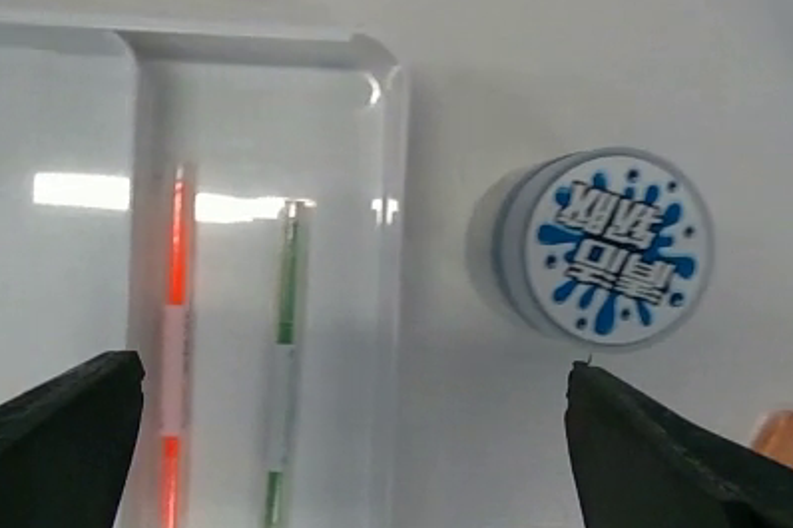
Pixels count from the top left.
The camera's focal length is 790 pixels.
How far must the arm move sideways so the gripper is aligned with the green pen located at <293, 246>? Measure in inches. A rough figure will do. Number only. Positive means right. -1
tool tip to the orange pen located at <178, 271>, distance please
Measure in inches. A rough figure will do. Number only. 6
what is distance of the green pen located at <293, 246> to the camera
Measure in inches. A rough figure will do. Number only. 12
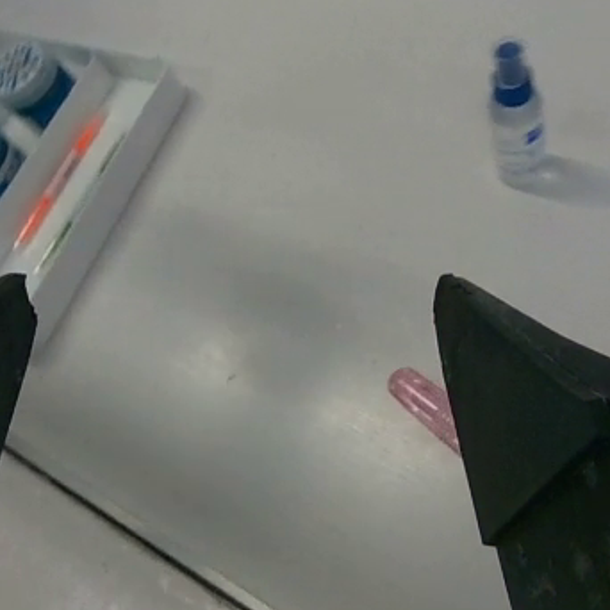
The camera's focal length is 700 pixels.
How far must the arm move sideways so the gripper is aligned with the bottle located at <514, 106>? Measure in inches. A rough figure will do. Number only. Positive means right. 6
tool tip to the translucent pink eraser located at <423, 396>, distance please
Measure in inches. A rough figure will do. Number only. 12
what is distance of the bottle located at <514, 106> to the camera
Measure in inches. A rough figure will do. Number only. 16
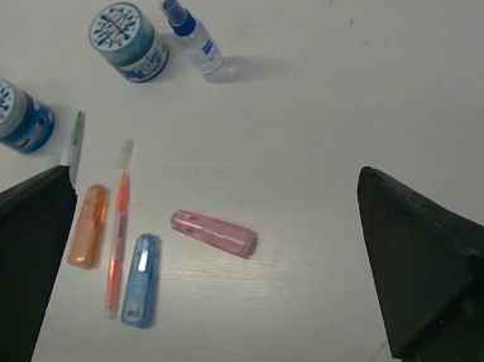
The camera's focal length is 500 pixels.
How far must the arm move sideways so the gripper is aligned with the blue marker located at <142, 281>? Measure in inches. A rough figure will do. Number only. Positive means right. -3
what is distance of the blue marker located at <142, 281> to the camera
Measure in inches. A rough figure will do. Number only. 18
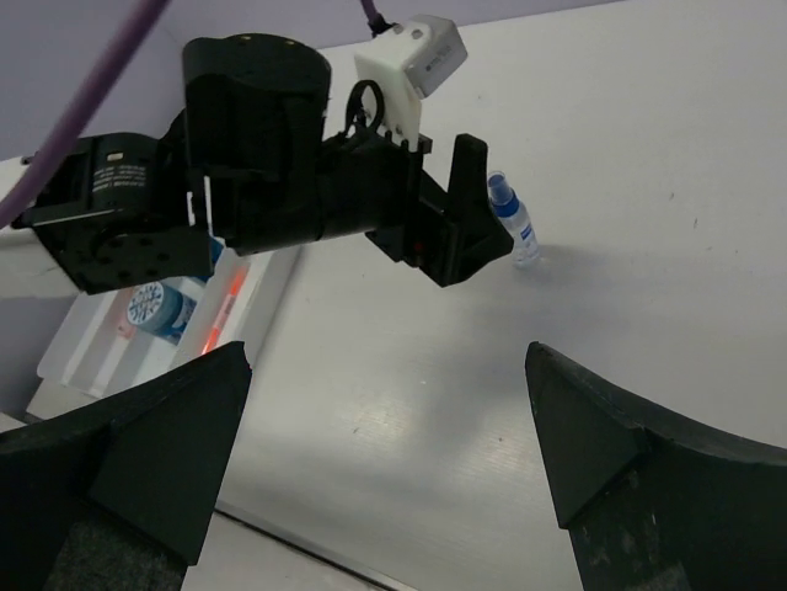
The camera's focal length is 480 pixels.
How far must the arm move sideways so the gripper is aligned with the bottle located at <512, 214>? Measure in inches. A rough figure will do. Number only. Positive means right. 4
what is distance of the bottle located at <512, 214> to the camera
Measure in inches. A rough figure will do. Number only. 16
